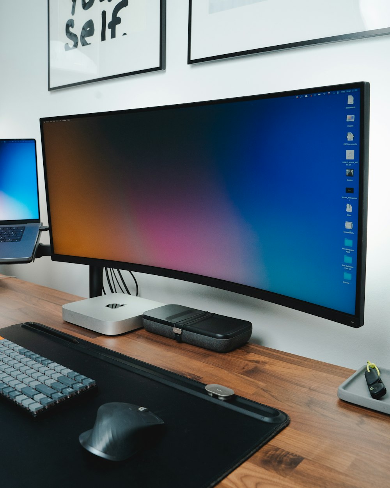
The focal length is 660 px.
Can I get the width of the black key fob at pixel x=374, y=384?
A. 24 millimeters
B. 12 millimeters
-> A.
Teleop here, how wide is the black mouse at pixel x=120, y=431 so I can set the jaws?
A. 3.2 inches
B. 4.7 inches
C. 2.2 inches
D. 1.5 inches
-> A.
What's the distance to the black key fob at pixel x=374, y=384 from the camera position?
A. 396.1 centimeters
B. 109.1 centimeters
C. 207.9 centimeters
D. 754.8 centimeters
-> B.
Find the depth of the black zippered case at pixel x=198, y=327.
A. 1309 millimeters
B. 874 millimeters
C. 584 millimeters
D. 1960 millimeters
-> A.
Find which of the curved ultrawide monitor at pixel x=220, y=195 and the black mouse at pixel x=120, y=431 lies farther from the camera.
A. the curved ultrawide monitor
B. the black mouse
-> A.
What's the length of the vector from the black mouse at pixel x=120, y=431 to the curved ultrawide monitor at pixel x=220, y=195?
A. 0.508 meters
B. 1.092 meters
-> A.
